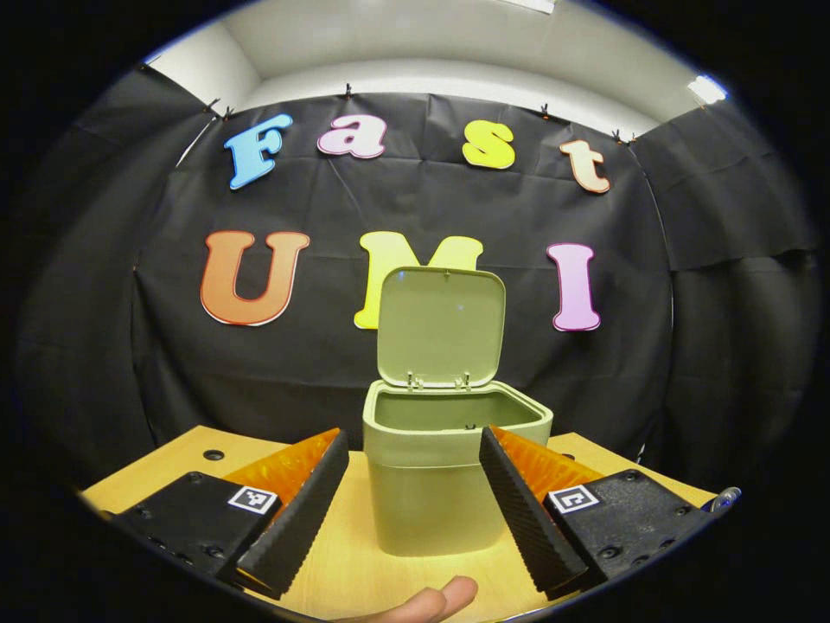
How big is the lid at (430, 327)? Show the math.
Real size ~ 17.6 cm
Edges: (379, 324), (502, 332)
Size in the image = sqrt((502 - 379)**2 + (332 - 324)**2) = 123 px
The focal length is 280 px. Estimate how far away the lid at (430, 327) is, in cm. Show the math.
Depth = focal length * real size / size in the image = 280 * 17.6 / 123 = 40.1 cm
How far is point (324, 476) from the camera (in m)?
0.098
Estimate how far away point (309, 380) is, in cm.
62.7
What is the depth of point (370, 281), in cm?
69.6
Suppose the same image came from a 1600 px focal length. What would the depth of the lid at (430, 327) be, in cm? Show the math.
Depth = focal length * real size / size in the image = 1600 * 17.6 / 123 = 228.9 cm
